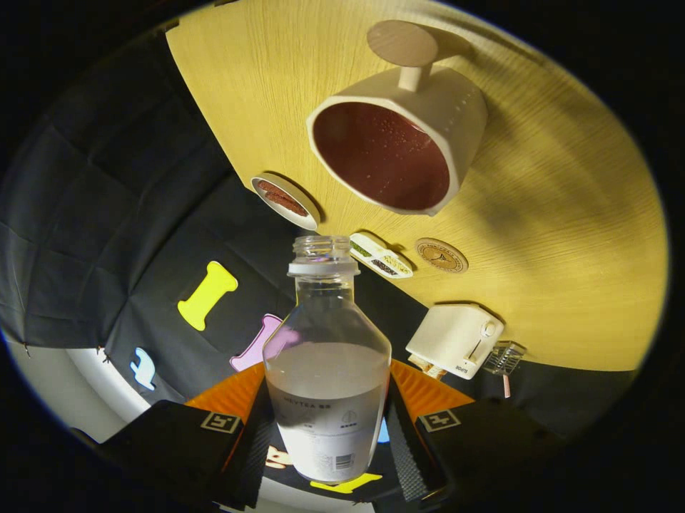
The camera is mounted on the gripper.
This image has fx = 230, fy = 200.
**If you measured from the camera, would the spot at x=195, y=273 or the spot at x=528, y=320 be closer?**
spot at x=528, y=320

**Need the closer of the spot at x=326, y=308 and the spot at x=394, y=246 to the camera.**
spot at x=326, y=308

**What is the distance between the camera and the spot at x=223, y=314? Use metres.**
0.768

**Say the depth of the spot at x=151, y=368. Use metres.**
0.704

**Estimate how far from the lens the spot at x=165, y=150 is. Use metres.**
0.593

